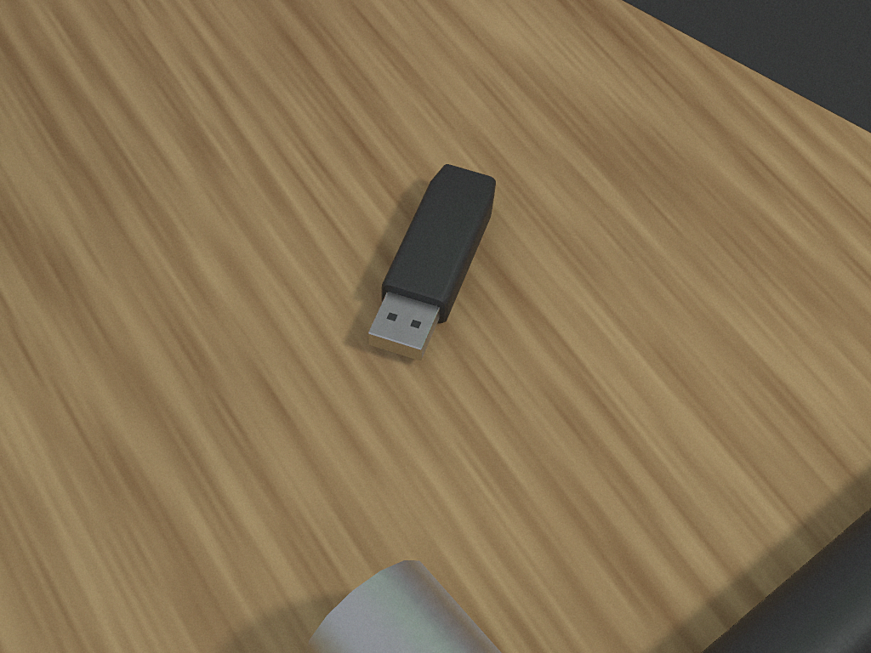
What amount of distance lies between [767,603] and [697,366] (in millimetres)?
67

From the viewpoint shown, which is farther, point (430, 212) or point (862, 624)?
point (430, 212)

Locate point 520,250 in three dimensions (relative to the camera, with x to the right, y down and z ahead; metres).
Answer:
(0.019, -0.017, 0.314)

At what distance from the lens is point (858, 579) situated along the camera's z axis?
0.790 ft

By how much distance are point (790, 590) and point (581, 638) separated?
4.0 cm

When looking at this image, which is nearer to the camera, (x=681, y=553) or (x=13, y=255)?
(x=681, y=553)

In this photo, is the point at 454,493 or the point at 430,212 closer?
the point at 454,493

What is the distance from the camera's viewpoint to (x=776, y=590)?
247mm

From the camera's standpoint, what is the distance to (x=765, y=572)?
0.269 m

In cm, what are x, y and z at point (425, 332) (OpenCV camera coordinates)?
(-0.2, 0.1, 29.1)

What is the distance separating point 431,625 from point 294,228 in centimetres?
11.4

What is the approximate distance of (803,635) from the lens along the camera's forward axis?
234 mm

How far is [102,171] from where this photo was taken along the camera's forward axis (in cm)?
32.1

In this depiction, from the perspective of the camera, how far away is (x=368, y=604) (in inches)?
9.15

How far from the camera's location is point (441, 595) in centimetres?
23.9

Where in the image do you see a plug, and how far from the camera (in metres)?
(432, 260), 0.299 metres

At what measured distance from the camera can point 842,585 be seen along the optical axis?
24.0 centimetres
